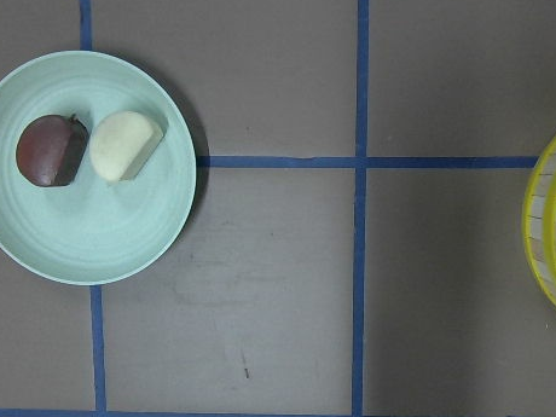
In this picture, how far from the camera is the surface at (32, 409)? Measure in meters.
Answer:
roughly 0.543 meters
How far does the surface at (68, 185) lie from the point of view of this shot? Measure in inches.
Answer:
roughly 20.3 inches
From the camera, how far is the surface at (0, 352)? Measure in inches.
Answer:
roughly 21.3 inches
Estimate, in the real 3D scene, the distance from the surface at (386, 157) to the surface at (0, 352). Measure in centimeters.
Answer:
roughly 40.4 centimeters
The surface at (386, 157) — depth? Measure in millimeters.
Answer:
roughly 490 millimeters
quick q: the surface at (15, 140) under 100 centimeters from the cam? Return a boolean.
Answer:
true
